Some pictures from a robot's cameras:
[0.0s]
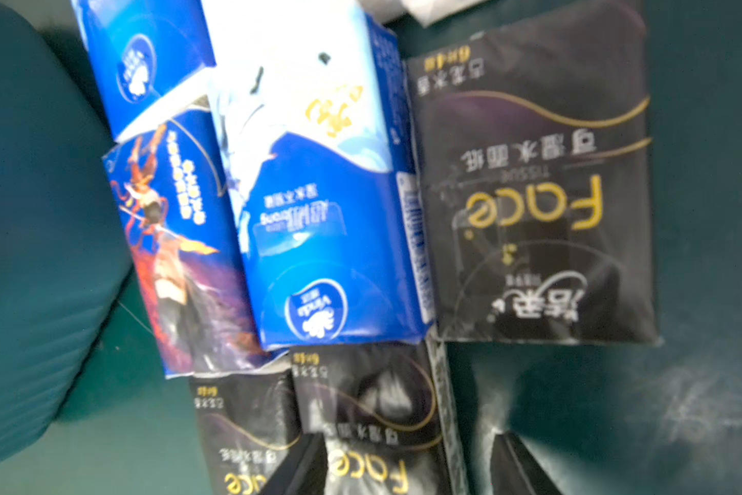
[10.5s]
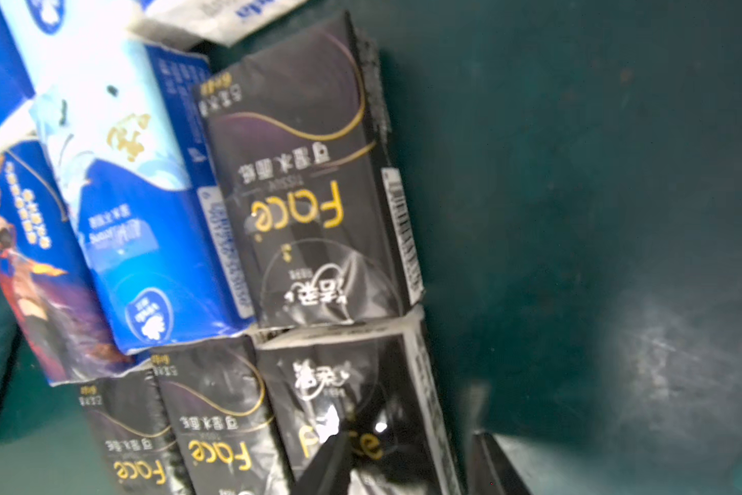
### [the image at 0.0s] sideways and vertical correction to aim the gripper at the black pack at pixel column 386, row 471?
0.2 centimeters to the left, 0.2 centimeters down

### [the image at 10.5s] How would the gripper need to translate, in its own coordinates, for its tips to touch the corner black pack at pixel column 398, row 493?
0.1 centimeters to the right, 0.5 centimeters down, 0.5 centimeters back

